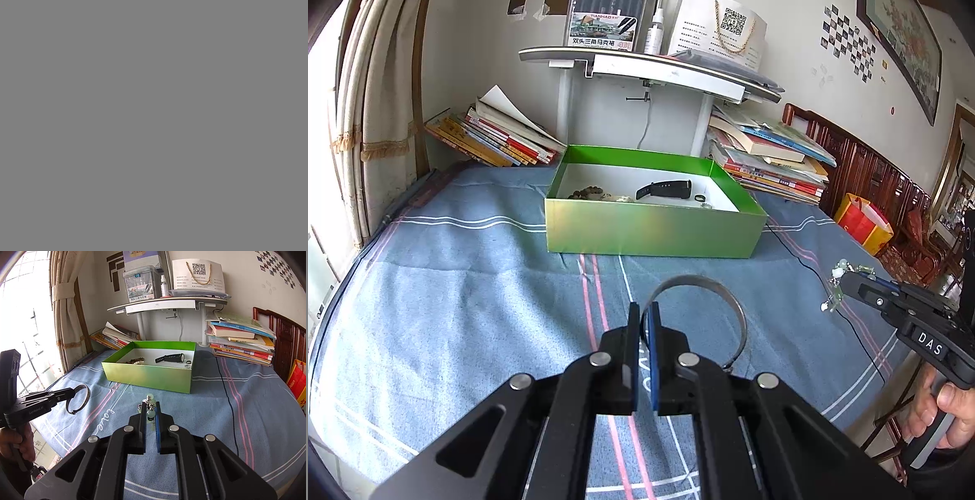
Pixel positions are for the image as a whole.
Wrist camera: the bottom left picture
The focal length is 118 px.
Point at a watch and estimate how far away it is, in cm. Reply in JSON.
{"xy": [172, 357], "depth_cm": 43.1}
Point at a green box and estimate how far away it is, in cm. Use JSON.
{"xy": [149, 375], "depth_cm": 30.6}
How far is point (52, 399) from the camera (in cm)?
13.5
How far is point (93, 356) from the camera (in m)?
0.63
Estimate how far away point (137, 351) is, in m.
0.51
